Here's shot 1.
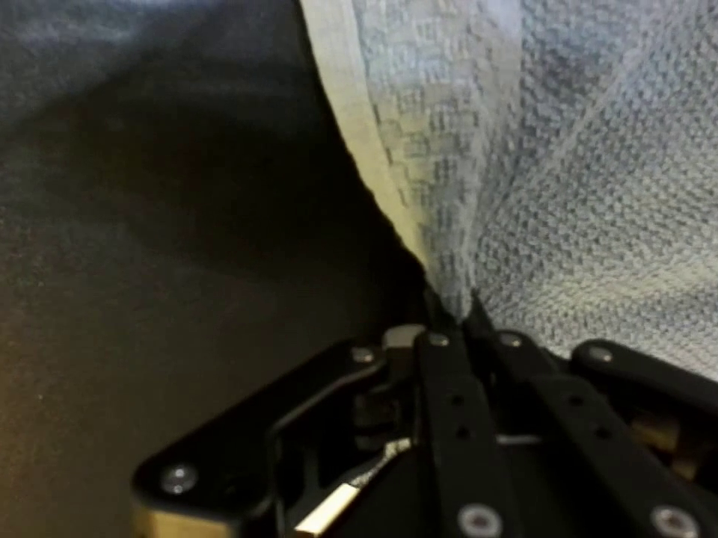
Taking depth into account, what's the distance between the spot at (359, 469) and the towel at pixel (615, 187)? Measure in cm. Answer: 12.9 cm
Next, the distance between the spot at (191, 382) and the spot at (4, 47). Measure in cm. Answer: 10.8 cm
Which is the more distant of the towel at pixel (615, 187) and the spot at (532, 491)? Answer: the towel at pixel (615, 187)
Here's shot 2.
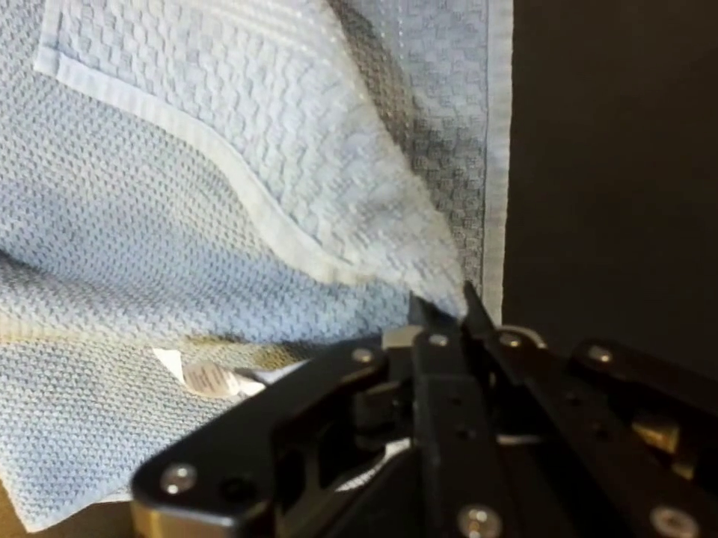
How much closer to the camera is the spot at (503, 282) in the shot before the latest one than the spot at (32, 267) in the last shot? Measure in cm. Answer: 9.6 cm
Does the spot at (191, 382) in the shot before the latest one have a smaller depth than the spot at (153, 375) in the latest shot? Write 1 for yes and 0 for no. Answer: 1
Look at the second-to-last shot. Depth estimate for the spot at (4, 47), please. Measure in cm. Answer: 13.6 cm
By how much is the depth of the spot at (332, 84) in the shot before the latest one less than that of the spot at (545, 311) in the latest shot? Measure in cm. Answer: 17.5 cm
